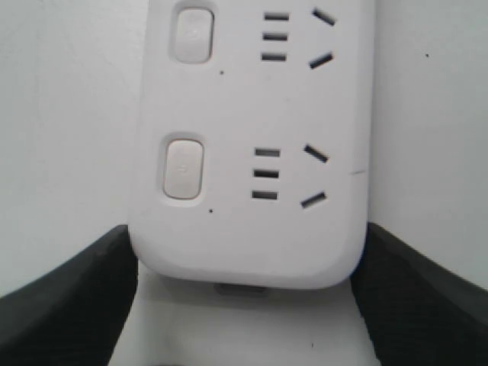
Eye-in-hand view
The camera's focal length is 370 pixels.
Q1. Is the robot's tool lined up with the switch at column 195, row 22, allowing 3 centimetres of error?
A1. No

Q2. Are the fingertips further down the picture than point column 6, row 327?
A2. No

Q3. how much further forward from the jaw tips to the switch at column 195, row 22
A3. Approximately 2.6 centimetres

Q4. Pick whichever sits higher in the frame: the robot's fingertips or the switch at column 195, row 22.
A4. The switch at column 195, row 22

